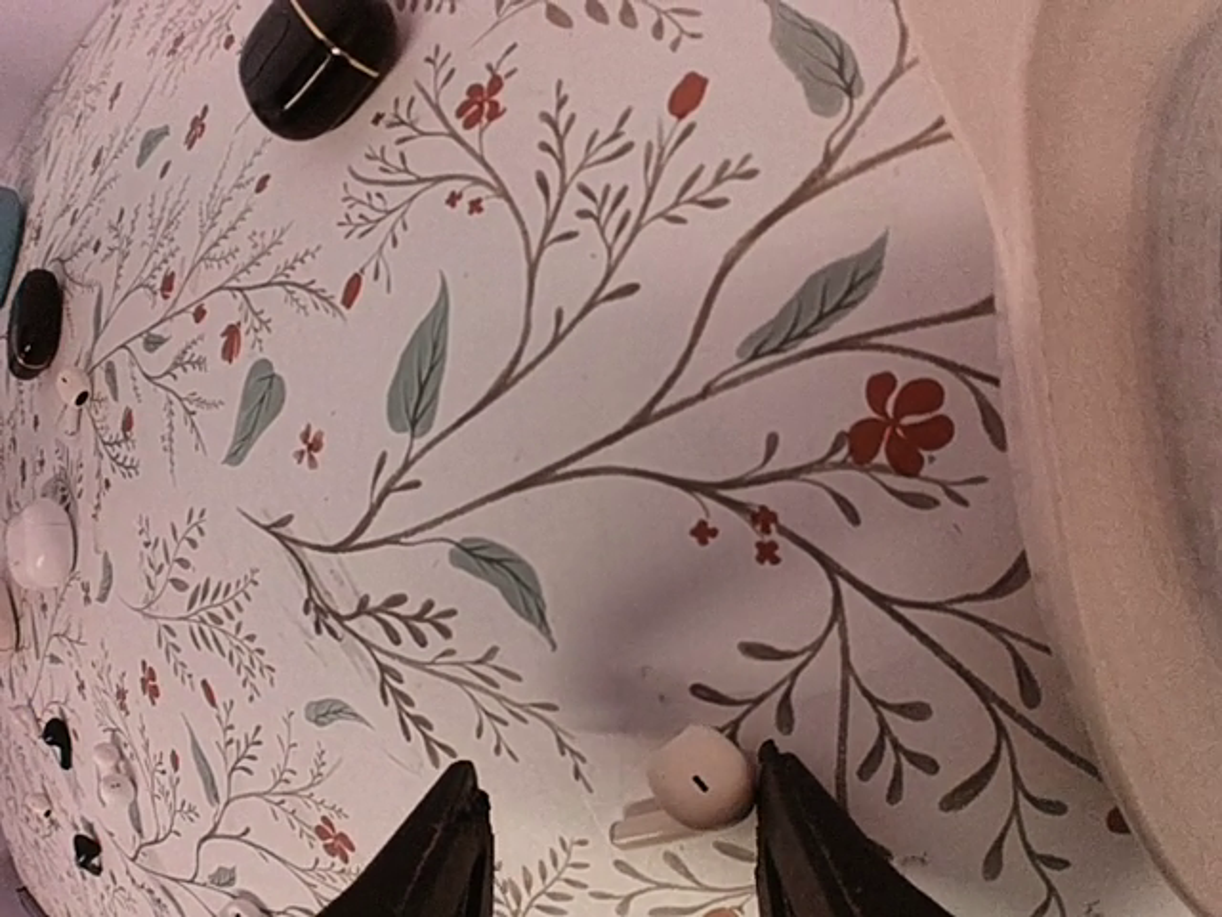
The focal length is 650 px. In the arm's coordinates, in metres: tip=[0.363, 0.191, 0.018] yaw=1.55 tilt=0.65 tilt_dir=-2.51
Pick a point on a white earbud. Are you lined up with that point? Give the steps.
White earbud: pixel (701, 778)
Where the gripper would land if lowered straight down: (649, 762)
Gap right in the image ≈ 0.013 m
Gap up in the image ≈ 0.003 m
Image right, in the arm's axes = (cos(yaw), sin(yaw)) = (cos(1.55), sin(1.55)) = (0.021, 1.000)
Image up, in the arm's axes = (-sin(yaw), cos(yaw)) = (-1.000, 0.021)
Move = gap right × image right + gap up × image up = 0.013 × (0.021, 1.000) + 0.003 × (-1.000, 0.021) = (-0.003, 0.013) m
Target = tip + move = (0.363, 0.191) + (-0.003, 0.013) = (0.360, 0.204) m
Length of the move = √((-0.003)² + 0.013²) = 0.013 m
Lined up (within 0.02 m)? 0.013 < 0.02, so yes
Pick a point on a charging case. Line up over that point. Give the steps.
Charging case: pixel (316, 56)
Where the gripper would land if lowered straight down: (649, 762)
Gap right in the image ≈ -0.070 m
Gap up in the image ≈ 0.149 m
Image right, in the arm's axes = (cos(yaw), sin(yaw)) = (cos(1.55), sin(1.55)) = (0.021, 1.000)
Image up, in the arm's axes = (-sin(yaw), cos(yaw)) = (-1.000, 0.021)
Move = gap right × image right + gap up × image up = -0.070 × (0.021, 1.000) + 0.149 × (-1.000, 0.021) = (-0.150, -0.067) m
Target = tip + move = (0.363, 0.191) + (-0.150, -0.067) = (0.213, 0.124) m
Length of the move = √((-0.150)² + (-0.067)²) = 0.164 m
Lined up already (within 0.02 m)? 0.164 ≥ 0.02, so no
